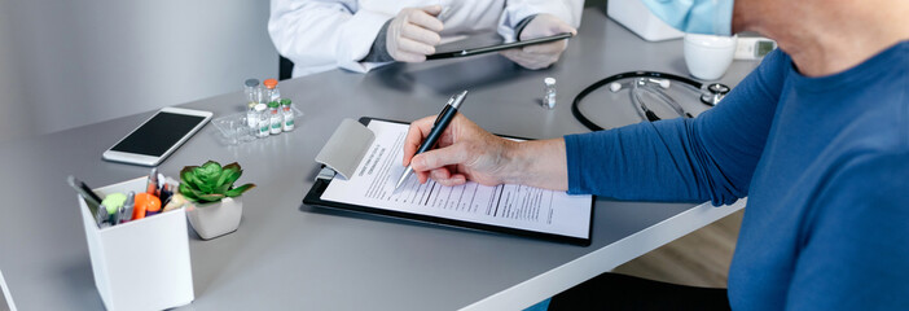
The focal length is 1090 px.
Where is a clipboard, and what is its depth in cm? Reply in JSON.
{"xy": [420, 218], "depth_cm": 118.2}
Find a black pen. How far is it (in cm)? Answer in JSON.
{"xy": [437, 130], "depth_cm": 125.3}
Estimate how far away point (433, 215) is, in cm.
118.7
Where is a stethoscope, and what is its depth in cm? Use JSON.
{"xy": [649, 88], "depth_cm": 151.1}
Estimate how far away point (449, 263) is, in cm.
113.0
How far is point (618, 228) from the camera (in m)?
1.195
